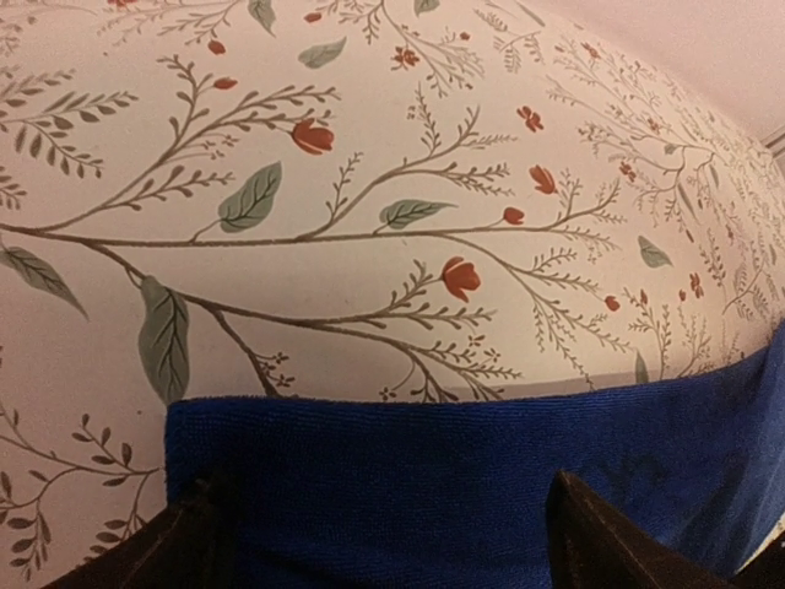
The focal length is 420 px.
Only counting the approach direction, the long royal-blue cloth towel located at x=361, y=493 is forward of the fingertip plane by 0.008 m.
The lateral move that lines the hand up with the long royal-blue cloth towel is 0.008 m left.
